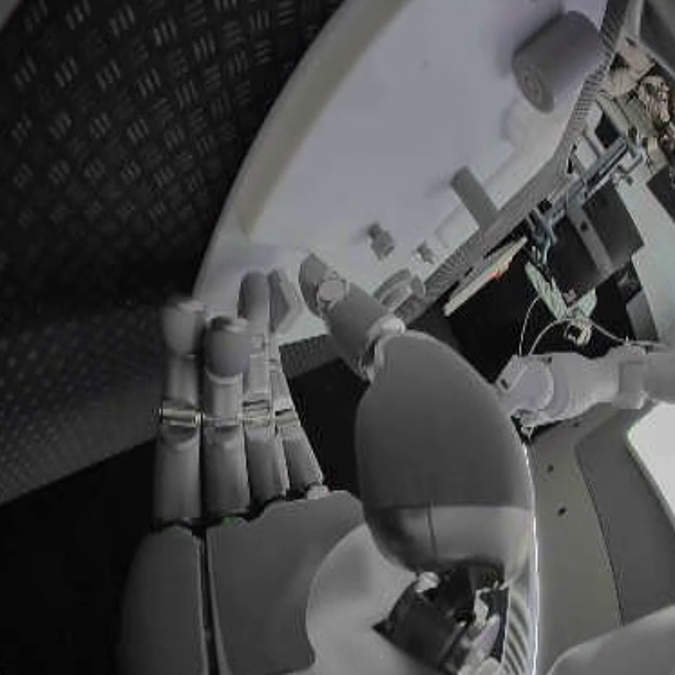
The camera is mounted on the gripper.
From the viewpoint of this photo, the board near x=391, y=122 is 7.7 cm away.
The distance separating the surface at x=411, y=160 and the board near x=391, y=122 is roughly 2.9 cm.
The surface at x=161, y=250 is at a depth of 8.2 cm.
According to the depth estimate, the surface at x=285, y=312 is 12.5 cm from the camera.
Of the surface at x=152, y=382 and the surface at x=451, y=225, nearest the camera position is the surface at x=152, y=382.
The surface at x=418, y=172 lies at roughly 11.3 cm from the camera.
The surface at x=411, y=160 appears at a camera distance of 10.2 cm.
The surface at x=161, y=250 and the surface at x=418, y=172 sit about 12.5 cm from each other.
